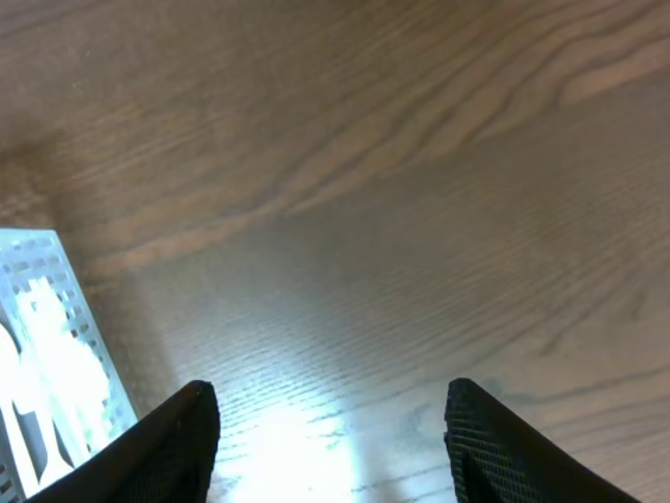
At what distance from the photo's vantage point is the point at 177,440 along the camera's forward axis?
75mm

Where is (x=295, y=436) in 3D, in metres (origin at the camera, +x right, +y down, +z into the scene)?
(-0.032, 0.148, 0.362)

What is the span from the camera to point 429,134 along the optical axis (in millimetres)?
344

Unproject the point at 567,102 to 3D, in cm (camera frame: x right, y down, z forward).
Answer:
(17.7, -11.3, 34.6)

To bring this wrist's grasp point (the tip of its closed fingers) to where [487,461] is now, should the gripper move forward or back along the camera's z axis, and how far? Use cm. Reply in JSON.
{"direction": "back", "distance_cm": 2.1}

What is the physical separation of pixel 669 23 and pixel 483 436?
0.406m

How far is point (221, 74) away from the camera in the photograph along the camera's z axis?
33.4 cm

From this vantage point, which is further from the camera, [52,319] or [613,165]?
[613,165]

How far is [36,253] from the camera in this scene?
11.96 inches

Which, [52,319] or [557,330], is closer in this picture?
[52,319]

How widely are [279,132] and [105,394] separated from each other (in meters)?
0.234

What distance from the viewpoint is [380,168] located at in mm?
345

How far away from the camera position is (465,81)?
0.342 metres

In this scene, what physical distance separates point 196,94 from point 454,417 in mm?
314

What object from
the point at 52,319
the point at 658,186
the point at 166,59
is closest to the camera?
the point at 52,319

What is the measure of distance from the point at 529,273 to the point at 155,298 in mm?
292

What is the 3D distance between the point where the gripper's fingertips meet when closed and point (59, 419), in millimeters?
240

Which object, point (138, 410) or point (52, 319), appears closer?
point (52, 319)

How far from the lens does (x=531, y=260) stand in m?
0.356

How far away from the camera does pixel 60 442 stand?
0.348 m

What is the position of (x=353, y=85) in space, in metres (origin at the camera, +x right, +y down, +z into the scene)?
(0.014, -0.124, 0.339)

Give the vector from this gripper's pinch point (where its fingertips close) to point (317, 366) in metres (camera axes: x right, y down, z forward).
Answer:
(-0.011, 0.056, 0.263)

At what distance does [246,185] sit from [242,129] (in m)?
0.042

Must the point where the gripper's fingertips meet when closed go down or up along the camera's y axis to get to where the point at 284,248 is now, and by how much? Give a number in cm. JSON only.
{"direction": "up", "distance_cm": 3.7}

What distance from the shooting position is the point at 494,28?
33.9cm

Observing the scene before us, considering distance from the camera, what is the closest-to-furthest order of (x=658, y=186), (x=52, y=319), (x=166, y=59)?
(x=52, y=319) < (x=166, y=59) < (x=658, y=186)

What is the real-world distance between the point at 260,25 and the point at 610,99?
27.1 cm
